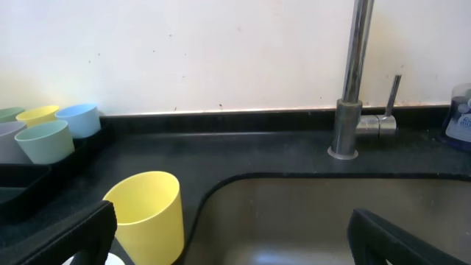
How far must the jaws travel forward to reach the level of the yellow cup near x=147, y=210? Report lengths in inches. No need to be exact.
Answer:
Approx. 5 in.
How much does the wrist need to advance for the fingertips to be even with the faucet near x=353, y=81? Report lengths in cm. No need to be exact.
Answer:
Approx. 27 cm.
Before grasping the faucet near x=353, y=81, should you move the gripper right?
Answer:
Yes.
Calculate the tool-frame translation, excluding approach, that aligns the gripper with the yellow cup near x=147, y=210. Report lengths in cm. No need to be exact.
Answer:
Left 10 cm, down 12 cm.
